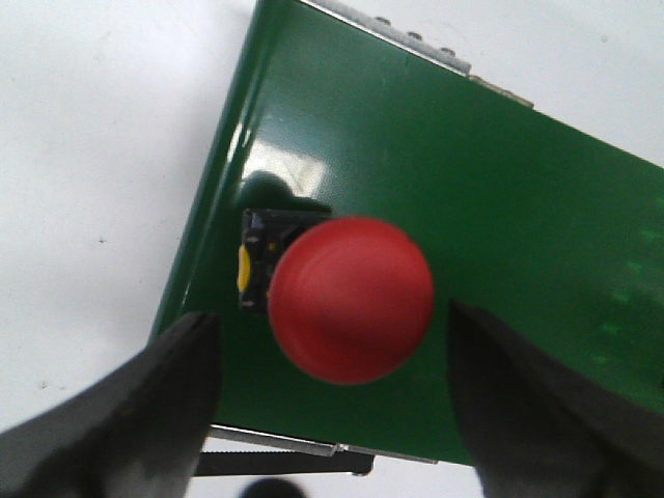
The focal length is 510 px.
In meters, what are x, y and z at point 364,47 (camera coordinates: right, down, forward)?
(0.011, -0.063, 0.179)

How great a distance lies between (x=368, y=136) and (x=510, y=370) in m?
0.115

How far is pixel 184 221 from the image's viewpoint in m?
0.243

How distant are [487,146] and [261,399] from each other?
129 mm

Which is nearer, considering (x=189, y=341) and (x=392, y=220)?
(x=189, y=341)

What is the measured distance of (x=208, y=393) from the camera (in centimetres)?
10.7

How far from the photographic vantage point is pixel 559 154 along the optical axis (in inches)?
8.18

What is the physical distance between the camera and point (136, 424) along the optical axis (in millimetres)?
71

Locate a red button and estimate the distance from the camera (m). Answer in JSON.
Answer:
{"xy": [351, 299], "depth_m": 0.120}

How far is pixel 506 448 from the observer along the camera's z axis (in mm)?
89

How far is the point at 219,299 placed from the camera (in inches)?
7.19

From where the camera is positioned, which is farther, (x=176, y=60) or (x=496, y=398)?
(x=176, y=60)

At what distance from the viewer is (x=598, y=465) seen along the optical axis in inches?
2.39

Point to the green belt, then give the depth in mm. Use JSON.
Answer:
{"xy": [498, 187], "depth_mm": 204}

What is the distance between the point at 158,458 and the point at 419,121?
146 millimetres

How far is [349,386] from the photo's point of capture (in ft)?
0.666

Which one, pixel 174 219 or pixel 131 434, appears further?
pixel 174 219

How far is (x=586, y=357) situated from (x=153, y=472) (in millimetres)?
211

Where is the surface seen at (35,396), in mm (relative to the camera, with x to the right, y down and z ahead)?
(-138, 78, 240)
